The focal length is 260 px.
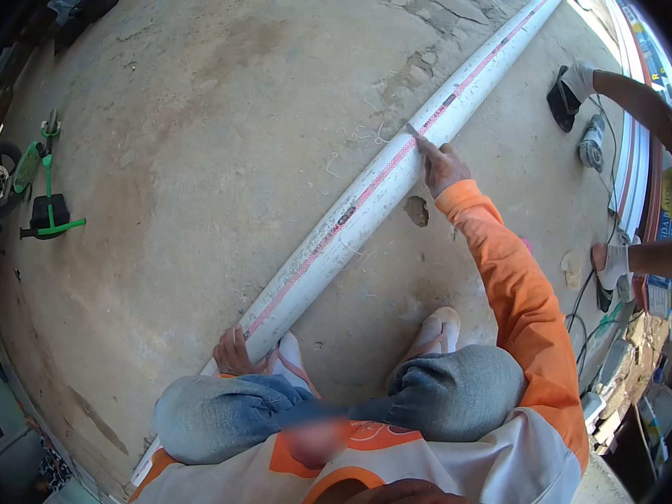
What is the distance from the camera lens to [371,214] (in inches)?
16.99

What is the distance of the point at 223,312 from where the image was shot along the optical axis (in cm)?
55.8

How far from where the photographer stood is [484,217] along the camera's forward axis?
1.090ft

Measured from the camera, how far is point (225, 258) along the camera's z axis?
544mm

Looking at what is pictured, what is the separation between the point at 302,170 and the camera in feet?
1.703

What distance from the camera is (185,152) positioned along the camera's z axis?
52.2cm

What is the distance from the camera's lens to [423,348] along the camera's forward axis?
1.634ft

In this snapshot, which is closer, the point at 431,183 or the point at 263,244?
the point at 431,183

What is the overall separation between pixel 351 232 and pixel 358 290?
0.150 metres

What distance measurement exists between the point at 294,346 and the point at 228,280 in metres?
0.209

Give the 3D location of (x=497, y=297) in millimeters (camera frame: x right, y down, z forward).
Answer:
(218, 59, 296)

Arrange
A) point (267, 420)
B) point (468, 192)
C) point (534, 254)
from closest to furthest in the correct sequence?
point (267, 420) < point (468, 192) < point (534, 254)

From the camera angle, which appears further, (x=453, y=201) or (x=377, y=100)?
(x=377, y=100)

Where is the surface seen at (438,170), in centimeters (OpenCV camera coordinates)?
(15.5, -12.4, 35.6)

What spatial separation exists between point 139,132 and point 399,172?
0.712 m

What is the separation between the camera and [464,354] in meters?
0.215

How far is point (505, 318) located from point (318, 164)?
44.1cm

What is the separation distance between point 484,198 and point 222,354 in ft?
1.812

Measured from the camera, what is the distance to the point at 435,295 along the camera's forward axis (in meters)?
0.524

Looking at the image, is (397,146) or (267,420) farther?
(397,146)

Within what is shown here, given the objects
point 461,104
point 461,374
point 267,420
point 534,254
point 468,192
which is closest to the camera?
point 461,374

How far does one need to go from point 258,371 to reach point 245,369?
41mm

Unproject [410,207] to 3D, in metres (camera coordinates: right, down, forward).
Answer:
(0.154, -0.093, 0.513)
